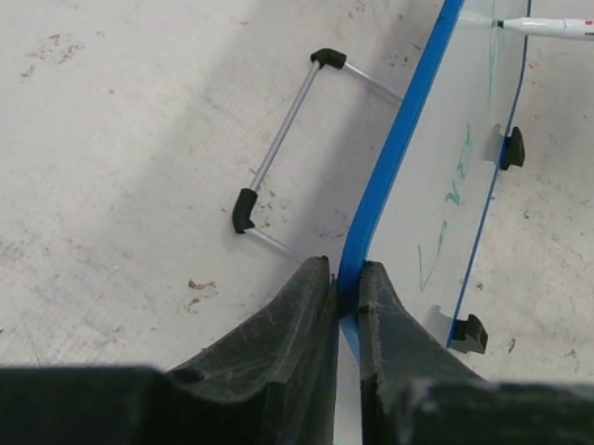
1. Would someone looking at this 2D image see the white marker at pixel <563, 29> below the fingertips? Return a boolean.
false
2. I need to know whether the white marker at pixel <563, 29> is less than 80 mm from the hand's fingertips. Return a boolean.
false
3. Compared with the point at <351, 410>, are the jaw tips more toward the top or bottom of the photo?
top
